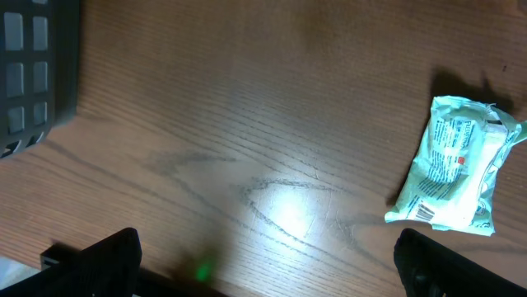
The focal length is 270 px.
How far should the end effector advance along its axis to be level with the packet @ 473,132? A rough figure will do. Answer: Approx. 11 cm.
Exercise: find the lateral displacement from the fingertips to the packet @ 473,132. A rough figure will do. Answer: Right: 16 cm.
